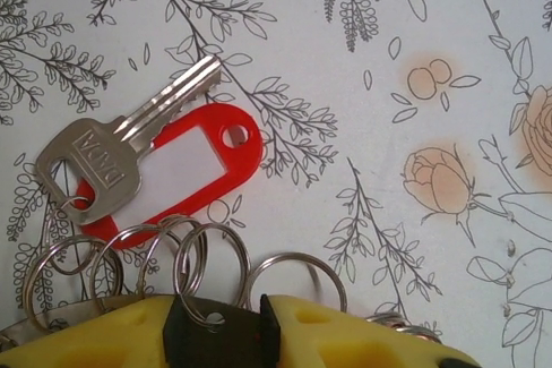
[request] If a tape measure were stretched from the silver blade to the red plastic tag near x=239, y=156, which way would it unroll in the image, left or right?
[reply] right
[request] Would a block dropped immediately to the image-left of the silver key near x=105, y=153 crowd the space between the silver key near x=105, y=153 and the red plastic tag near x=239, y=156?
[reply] no
